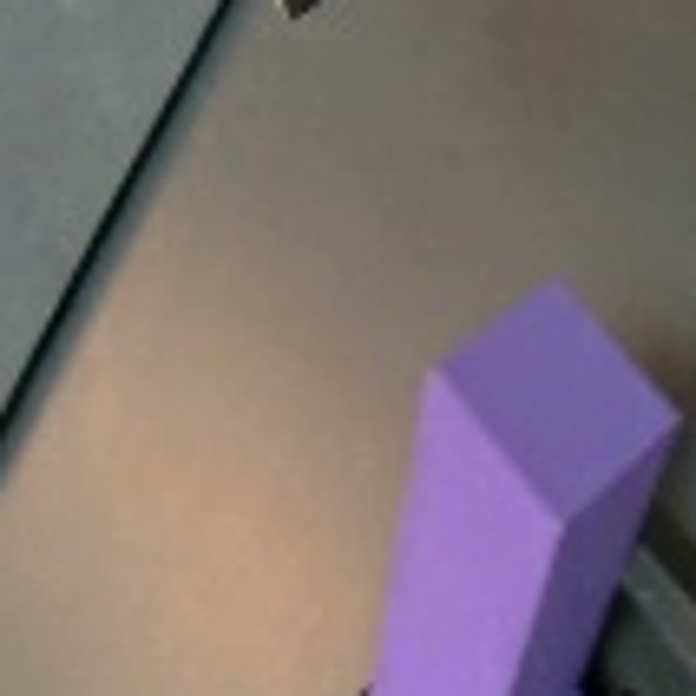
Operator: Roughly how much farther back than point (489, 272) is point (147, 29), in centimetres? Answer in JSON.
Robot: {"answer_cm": 5.2}
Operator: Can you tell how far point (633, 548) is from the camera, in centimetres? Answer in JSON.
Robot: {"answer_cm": 18.8}
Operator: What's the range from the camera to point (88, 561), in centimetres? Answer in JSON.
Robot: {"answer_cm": 32.6}
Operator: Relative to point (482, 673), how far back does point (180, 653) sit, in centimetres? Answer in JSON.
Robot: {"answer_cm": 12.5}
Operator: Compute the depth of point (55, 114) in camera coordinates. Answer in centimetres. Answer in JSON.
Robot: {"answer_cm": 32.1}
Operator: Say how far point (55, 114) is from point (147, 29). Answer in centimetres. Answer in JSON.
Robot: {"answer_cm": 3.4}
